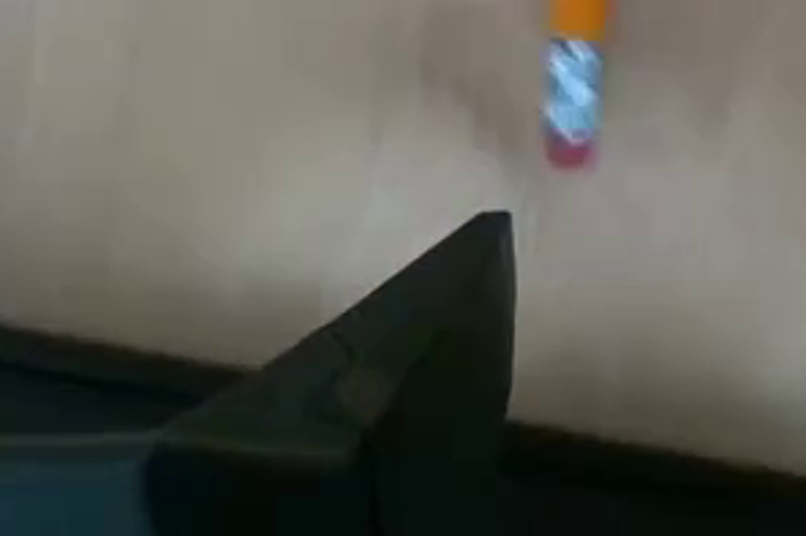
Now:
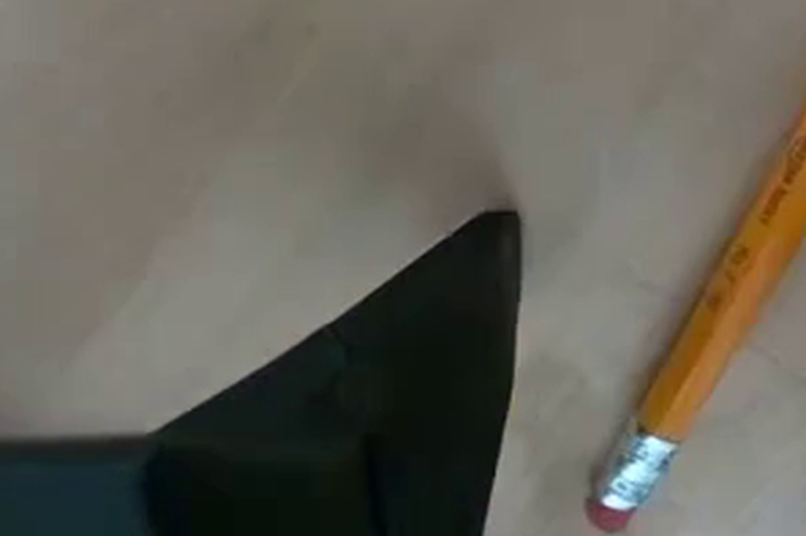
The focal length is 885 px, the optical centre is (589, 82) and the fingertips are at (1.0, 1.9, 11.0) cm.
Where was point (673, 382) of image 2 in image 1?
out of view
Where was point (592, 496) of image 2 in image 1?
[544, 136]
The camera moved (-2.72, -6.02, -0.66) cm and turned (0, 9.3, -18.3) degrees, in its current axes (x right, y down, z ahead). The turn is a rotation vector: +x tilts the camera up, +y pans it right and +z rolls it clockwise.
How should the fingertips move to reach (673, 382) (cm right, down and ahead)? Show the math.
In image 1: out of view, so can't triangulate
Depth ≈ 10.9 cm
Right of the camera = (x - centre x) * depth / focal length = (673 - 589) * 10.9 / 885 = 1.0 cm
Down from the camera = (y - centre y) * depth / focal length = (382 - 82) * 10.9 / 885 = 3.7 cm
Offset = (right, down, depth) - fingertips = (1.0, 3.7, 10.9) - (1.0, 1.9, 11.0) = (0.0, 1.8, -0.1) cm
Would closing now pinch that exact spot? maybe
